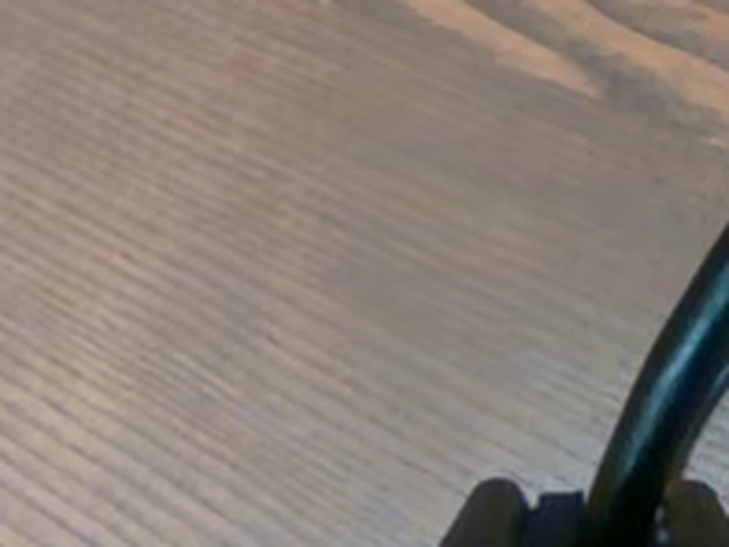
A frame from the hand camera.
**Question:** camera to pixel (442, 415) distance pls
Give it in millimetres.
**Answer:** 268 millimetres

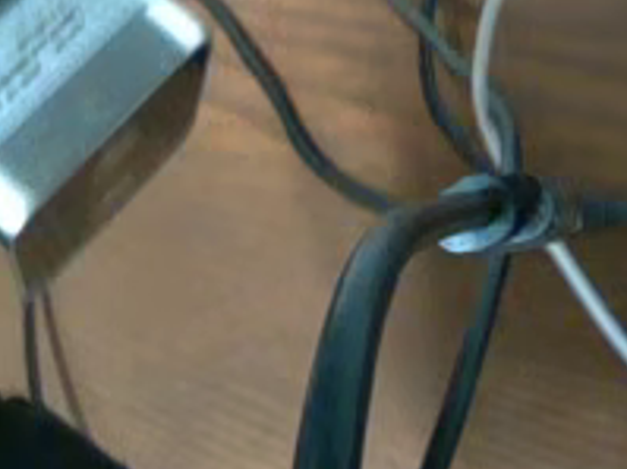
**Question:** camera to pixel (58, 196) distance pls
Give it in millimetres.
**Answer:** 137 millimetres

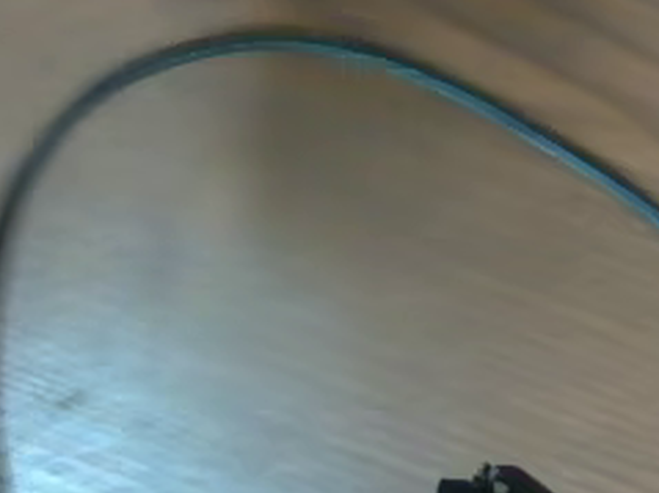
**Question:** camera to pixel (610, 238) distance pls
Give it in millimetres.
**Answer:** 247 millimetres

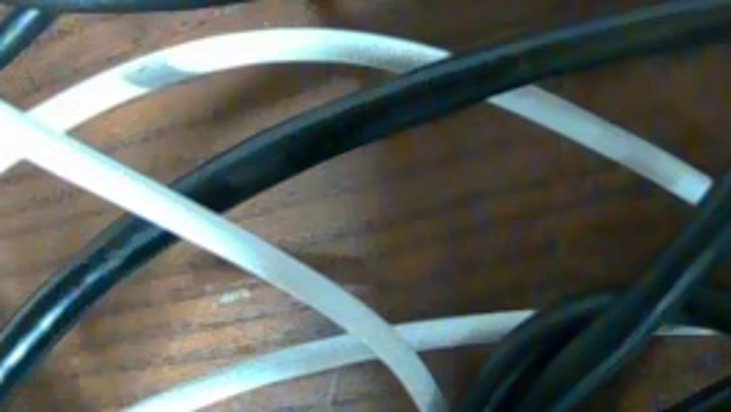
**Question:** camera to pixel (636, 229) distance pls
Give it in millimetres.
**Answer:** 89 millimetres

